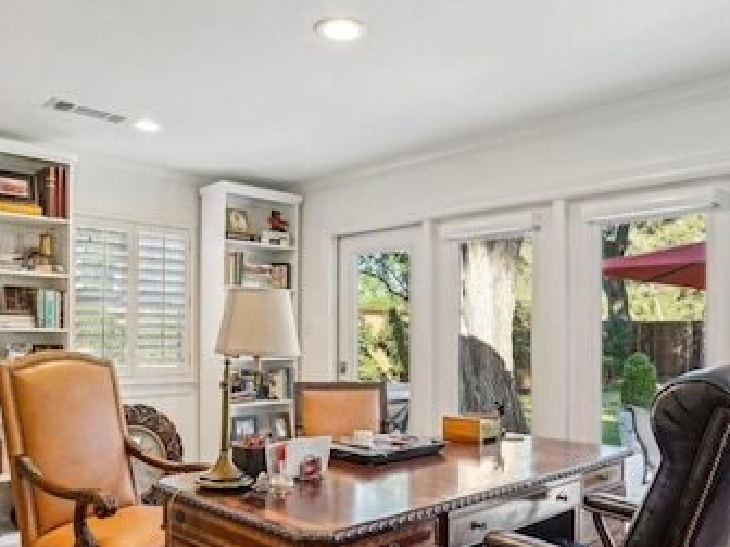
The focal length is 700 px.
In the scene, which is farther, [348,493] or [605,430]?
[605,430]

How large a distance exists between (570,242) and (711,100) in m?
0.92

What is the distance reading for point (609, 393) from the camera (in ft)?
11.6

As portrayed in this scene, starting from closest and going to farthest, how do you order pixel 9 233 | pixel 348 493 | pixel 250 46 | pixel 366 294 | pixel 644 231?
1. pixel 348 493
2. pixel 250 46
3. pixel 644 231
4. pixel 9 233
5. pixel 366 294

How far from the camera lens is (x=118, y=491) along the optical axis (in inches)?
120

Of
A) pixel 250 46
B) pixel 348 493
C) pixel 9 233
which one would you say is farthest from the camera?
pixel 9 233

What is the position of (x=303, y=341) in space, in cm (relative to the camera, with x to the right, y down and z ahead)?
(-46, 53, 528)

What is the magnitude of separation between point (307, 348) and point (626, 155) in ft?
8.86

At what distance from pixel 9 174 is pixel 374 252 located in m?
2.24

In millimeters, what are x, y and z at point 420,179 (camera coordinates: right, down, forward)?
(356, -582, 4514)

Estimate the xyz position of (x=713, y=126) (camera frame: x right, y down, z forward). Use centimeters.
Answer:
(157, -65, 319)

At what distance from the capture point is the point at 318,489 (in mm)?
2025

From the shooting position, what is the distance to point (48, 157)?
416cm

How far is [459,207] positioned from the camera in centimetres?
421

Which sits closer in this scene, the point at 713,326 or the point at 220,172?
the point at 713,326

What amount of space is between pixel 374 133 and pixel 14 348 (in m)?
2.43

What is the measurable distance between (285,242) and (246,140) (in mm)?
1183

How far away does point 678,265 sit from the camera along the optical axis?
3.34 m

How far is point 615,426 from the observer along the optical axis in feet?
11.5

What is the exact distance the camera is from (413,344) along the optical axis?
4.49 m

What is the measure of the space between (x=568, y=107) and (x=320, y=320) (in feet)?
7.74

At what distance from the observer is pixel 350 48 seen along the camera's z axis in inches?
116
